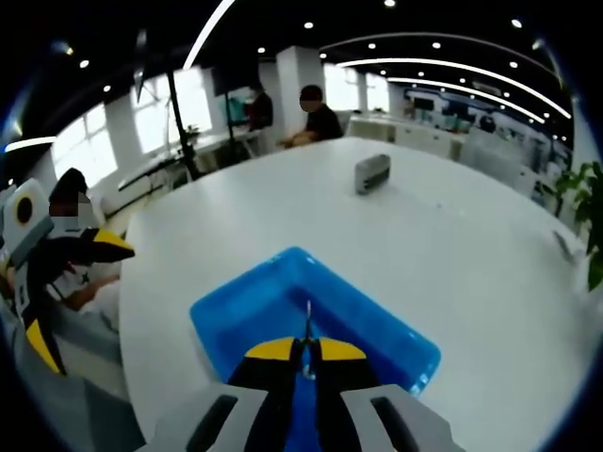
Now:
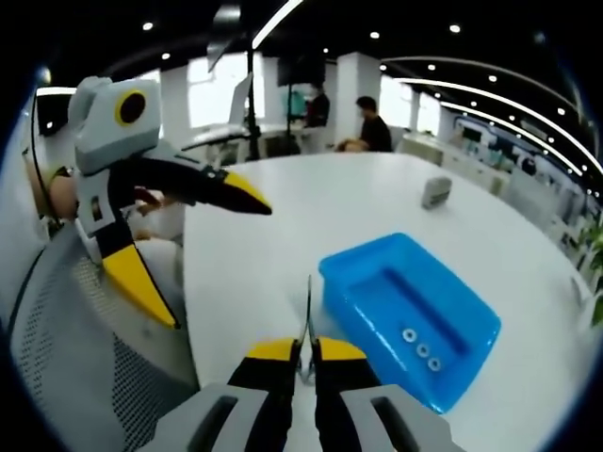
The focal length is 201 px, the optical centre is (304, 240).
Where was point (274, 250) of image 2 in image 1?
[185, 285]
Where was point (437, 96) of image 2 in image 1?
[383, 73]
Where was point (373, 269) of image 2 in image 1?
[272, 293]
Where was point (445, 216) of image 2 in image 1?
[385, 197]
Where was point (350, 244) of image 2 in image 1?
[258, 262]
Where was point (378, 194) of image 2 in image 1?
[304, 191]
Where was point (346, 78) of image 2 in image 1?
[287, 74]
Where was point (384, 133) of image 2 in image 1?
[332, 119]
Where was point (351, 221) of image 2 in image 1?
[266, 233]
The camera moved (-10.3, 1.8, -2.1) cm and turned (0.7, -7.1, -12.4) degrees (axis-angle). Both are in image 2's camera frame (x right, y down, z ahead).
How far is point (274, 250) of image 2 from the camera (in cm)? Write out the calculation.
In image 1: (185, 285)
Lens distortion: too large to triangulate
Depth by eye ~ 27.8 cm
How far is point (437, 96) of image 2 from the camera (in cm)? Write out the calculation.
In image 1: (383, 73)
Lens distortion: too large to triangulate
Depth by eye ~ 364.8 cm
